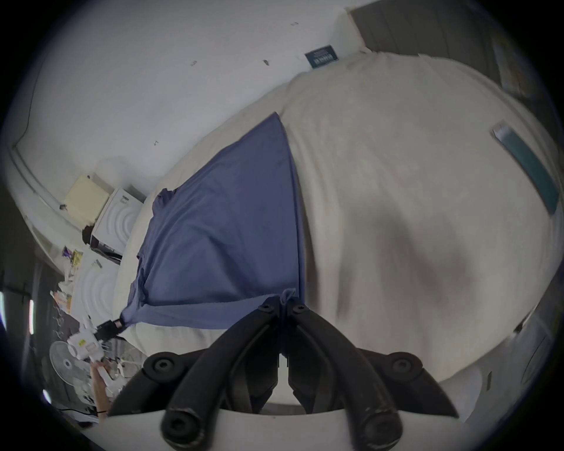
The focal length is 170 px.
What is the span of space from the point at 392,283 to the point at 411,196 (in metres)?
0.091

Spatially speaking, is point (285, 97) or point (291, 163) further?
point (285, 97)

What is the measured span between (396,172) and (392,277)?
0.390ft

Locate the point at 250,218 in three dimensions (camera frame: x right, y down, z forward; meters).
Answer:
(-0.044, -0.011, 0.231)

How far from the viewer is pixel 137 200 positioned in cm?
121.5

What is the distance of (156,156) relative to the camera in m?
1.056

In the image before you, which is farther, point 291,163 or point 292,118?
point 292,118

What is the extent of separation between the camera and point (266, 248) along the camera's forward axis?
19.6 cm

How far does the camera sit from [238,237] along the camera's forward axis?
227 millimetres

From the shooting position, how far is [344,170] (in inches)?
7.85

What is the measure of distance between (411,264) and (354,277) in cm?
5.5

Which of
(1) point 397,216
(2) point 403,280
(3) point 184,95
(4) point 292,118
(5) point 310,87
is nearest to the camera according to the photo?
(2) point 403,280

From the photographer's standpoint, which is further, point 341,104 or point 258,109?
point 258,109

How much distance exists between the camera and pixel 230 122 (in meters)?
0.723

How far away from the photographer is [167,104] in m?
0.754

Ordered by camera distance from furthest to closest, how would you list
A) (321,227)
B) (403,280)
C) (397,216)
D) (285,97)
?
(285,97), (321,227), (397,216), (403,280)

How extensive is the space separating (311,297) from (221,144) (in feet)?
1.976

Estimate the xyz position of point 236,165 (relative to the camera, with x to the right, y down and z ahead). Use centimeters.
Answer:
(-9.2, -12.4, 32.1)

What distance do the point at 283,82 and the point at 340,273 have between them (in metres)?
1.104

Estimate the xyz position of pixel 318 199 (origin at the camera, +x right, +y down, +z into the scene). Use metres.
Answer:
(0.045, -0.033, 0.200)

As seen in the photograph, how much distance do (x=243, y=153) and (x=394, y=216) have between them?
0.312 m

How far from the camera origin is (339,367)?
0.043 metres

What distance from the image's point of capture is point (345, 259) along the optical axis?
150 millimetres
